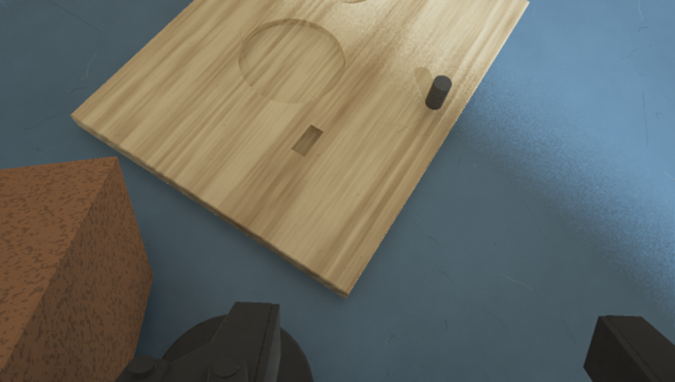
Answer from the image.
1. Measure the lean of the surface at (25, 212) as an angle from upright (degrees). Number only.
52
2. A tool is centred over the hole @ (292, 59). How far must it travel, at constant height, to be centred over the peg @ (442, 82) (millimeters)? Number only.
64
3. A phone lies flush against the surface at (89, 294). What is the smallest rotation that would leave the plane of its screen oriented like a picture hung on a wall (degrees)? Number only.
0
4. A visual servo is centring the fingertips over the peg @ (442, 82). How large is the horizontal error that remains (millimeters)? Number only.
106
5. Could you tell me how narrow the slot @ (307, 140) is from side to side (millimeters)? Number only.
6
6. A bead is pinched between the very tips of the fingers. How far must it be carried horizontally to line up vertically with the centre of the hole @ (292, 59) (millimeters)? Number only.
128
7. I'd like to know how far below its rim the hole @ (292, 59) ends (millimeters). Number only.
4
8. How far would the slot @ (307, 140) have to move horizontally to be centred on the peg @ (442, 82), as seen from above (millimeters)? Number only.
58
